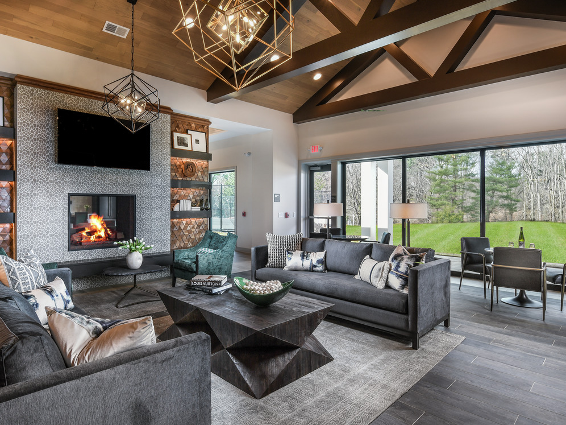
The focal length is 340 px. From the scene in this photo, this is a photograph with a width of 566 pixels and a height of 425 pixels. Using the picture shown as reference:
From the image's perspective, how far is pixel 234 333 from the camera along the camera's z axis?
2.43 m

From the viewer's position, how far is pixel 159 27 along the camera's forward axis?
491 cm

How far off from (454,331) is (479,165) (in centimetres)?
359

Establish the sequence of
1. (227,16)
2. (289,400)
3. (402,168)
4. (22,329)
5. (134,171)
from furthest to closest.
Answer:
(402,168) → (134,171) → (289,400) → (227,16) → (22,329)

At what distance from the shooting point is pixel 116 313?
3.94 m

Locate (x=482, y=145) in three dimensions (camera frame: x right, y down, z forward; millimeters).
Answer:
(3248, -1088, 5711)

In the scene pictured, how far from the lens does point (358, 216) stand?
7779mm

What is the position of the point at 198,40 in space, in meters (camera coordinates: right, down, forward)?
(-1.38, -2.77, 5.48)

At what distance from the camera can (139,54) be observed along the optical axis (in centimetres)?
523

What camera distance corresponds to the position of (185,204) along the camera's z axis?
255 inches

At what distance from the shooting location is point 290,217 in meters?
8.27

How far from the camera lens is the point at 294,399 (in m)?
2.27

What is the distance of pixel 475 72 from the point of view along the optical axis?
526cm

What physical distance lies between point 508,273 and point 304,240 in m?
2.47

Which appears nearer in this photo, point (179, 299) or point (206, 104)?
point (179, 299)

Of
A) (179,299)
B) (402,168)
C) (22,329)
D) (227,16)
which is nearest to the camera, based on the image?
(22,329)

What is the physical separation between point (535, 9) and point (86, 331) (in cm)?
629

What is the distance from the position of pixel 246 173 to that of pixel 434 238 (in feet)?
14.7

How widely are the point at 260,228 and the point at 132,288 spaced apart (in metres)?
3.94

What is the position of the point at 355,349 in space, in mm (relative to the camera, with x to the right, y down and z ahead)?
(635, 1209, 3059)

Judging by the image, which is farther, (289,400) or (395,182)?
(395,182)

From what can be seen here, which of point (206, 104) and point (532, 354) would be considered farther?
point (206, 104)

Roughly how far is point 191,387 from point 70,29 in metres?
5.05
